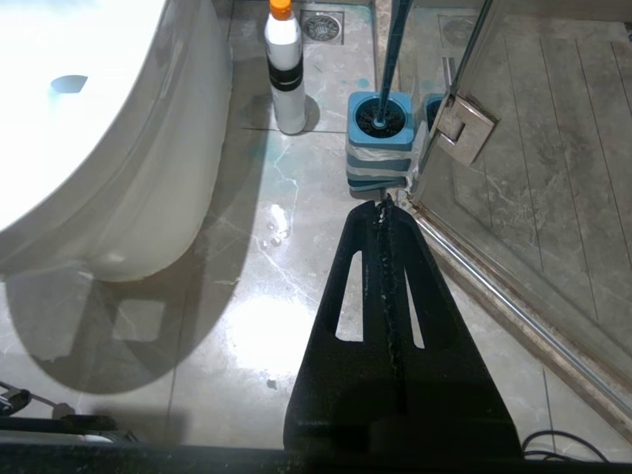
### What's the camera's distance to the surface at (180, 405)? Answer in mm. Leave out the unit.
627

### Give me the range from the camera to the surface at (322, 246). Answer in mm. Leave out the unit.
708

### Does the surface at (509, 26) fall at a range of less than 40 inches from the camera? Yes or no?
Yes

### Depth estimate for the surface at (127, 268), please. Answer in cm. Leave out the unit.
65.9

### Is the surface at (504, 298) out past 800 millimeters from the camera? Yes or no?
No

